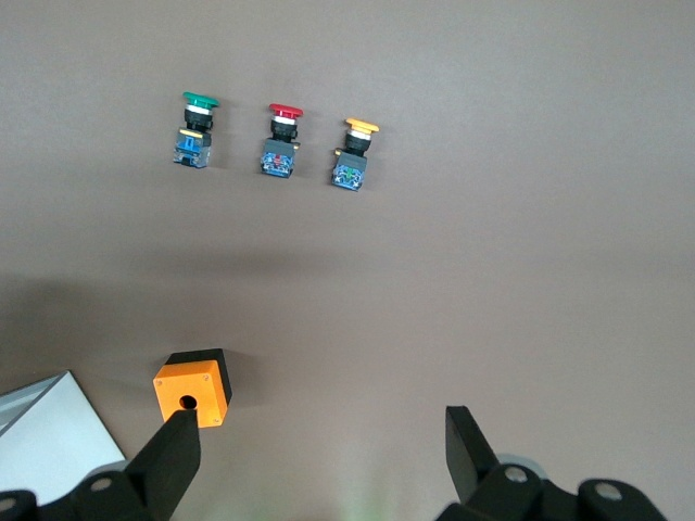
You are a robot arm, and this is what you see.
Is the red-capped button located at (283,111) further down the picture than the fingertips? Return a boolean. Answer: False.
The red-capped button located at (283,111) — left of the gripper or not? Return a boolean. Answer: true
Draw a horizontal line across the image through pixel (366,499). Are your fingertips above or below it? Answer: The fingertips appear above pixel (366,499) in the image.
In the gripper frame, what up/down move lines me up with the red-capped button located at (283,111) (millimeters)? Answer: Go 189 mm up.
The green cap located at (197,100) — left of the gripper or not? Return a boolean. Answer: true
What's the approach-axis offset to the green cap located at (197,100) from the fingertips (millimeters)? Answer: About 313 mm, forward only.
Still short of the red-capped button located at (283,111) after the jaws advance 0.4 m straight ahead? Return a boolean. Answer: false
